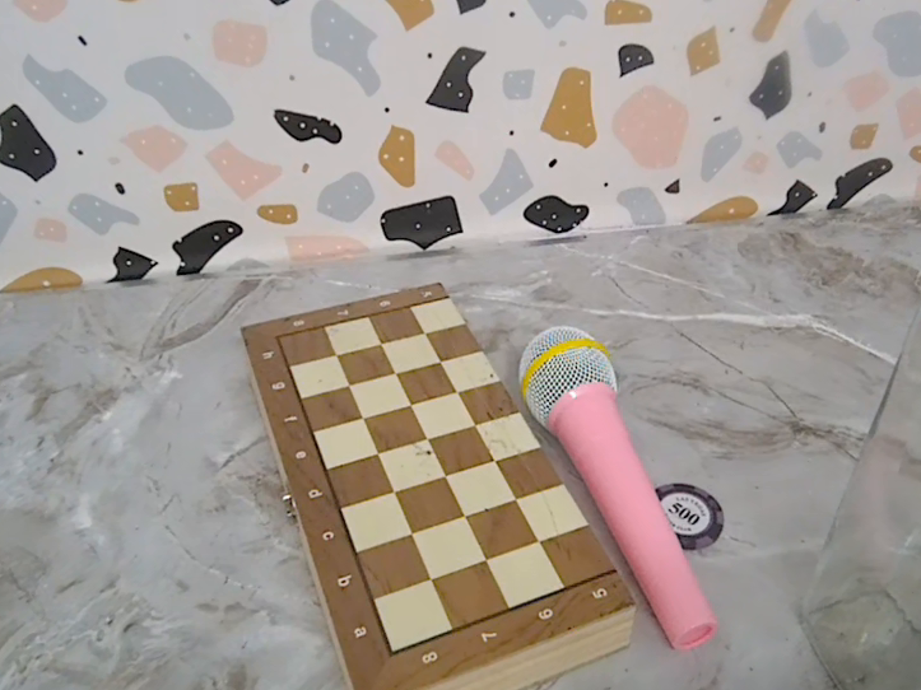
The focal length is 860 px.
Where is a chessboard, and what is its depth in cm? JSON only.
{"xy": [475, 591], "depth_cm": 36.1}
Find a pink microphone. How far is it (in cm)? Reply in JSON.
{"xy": [568, 373], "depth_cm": 43.8}
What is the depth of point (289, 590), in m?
0.395
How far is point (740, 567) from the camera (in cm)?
41.6
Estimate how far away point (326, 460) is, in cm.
40.8
